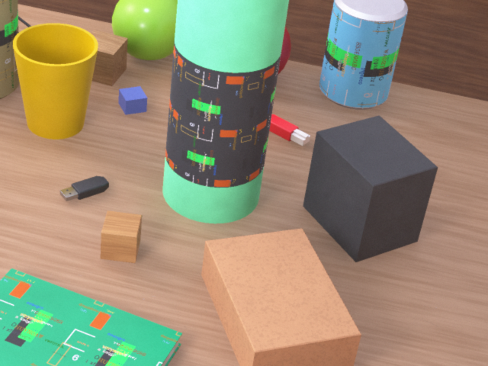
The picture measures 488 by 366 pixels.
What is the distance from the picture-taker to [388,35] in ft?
3.430

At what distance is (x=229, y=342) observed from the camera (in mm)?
814

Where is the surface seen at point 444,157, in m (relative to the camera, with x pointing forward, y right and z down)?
(1.046, 0.199, -0.025)

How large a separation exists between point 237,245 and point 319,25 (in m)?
0.619

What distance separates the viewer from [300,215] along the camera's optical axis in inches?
37.34

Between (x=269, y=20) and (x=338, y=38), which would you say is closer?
(x=269, y=20)

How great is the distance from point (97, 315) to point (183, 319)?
2.69 inches

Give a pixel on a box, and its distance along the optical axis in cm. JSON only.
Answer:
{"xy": [368, 187], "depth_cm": 86.0}

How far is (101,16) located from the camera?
4.798ft

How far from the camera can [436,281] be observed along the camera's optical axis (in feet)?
2.943

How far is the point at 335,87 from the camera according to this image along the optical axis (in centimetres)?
108.8

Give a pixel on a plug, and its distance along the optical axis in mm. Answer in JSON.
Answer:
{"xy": [85, 188], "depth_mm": 930}

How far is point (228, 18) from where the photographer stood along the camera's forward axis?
0.803 meters

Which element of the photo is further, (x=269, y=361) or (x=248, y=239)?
(x=248, y=239)

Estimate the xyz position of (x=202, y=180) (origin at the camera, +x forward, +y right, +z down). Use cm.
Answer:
(89.8, -3.5, -0.2)

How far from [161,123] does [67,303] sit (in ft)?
0.911

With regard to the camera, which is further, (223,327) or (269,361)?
(223,327)

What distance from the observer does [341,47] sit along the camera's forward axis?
3.480ft

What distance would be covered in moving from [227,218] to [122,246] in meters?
0.108
